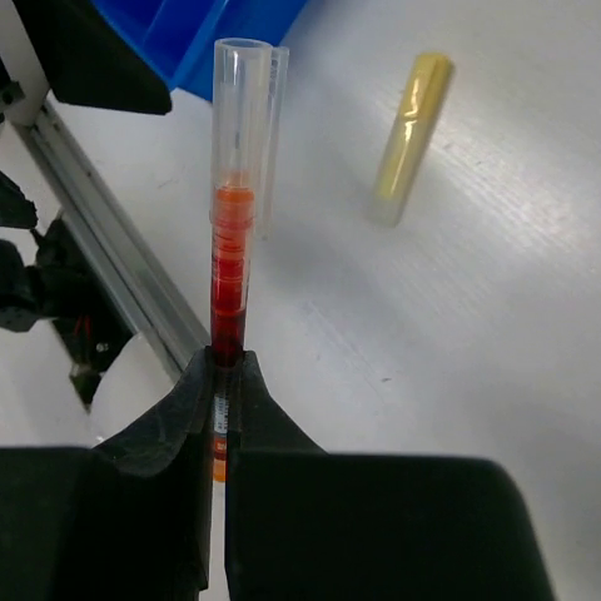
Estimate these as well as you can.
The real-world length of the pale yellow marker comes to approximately 11.7 cm.
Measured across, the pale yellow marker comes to 2.6 cm.
